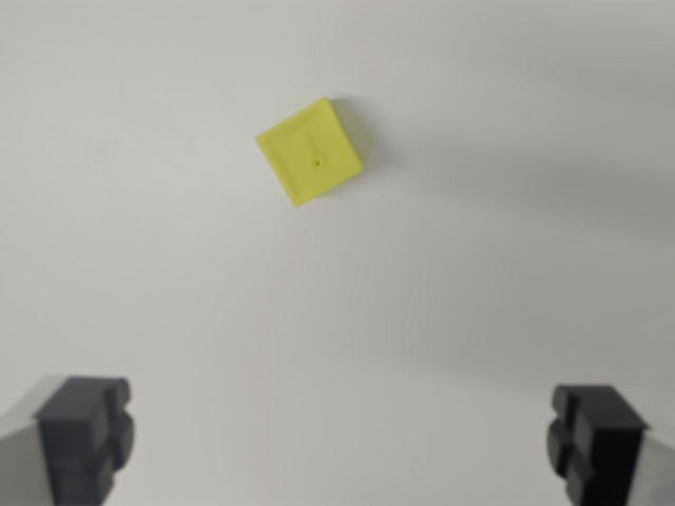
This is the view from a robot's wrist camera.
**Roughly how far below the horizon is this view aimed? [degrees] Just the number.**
78

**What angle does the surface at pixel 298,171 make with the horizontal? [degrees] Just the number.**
8

